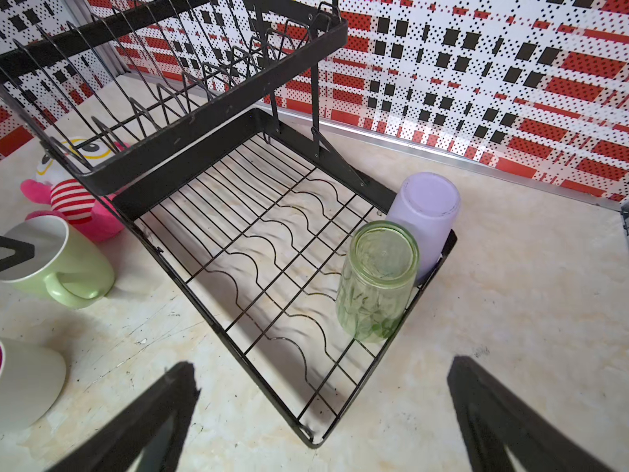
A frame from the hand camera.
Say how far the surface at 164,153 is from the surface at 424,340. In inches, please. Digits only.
13.7
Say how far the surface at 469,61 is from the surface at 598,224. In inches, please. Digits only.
13.2
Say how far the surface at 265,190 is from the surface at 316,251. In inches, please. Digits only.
5.7
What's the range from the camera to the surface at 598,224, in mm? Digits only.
432
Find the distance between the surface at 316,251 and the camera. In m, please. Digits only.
0.398
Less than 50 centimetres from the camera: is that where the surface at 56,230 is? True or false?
true
